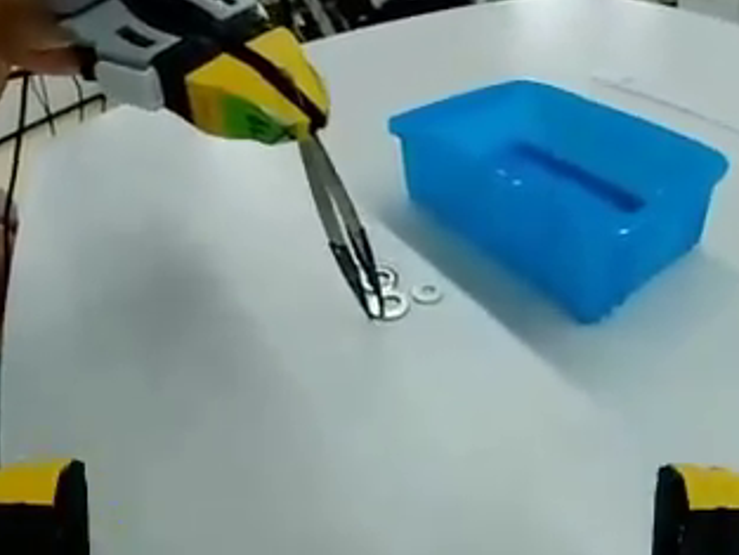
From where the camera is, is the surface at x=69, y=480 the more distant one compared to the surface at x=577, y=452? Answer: nope
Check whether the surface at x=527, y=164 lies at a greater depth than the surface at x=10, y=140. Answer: nope
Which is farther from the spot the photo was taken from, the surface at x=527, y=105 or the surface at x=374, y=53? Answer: the surface at x=374, y=53
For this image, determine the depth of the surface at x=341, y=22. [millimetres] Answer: 2208 mm
